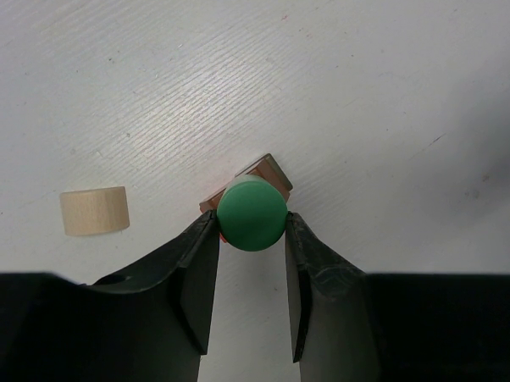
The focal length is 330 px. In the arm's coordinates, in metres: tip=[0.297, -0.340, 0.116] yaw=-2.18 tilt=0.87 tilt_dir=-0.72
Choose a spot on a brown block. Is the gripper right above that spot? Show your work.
Brown block: pixel (269, 172)
Where the gripper would land: (252, 219)
Offset right in the image ~ 0.015 m
Offset up in the image ~ 0.022 m
Image right, in the arm's axes = (cos(yaw), sin(yaw)) = (cos(-2.18), sin(-2.18)) = (-0.572, -0.820)
Image up, in the arm's axes = (-sin(yaw), cos(yaw)) = (0.820, -0.572)
Move = offset right * image right + offset up * image up = 0.015 * (-0.572, -0.820) + 0.022 * (0.820, -0.572) = (0.009, -0.025) m
New position = tip + move = (0.297, -0.340) + (0.009, -0.025) = (0.306, -0.365) m
Distance to move = sqrt(0.009**2 + (-0.025)**2) = 0.027 m
Lined up (within 0.02 m)? 0.027 >= 0.02, so no
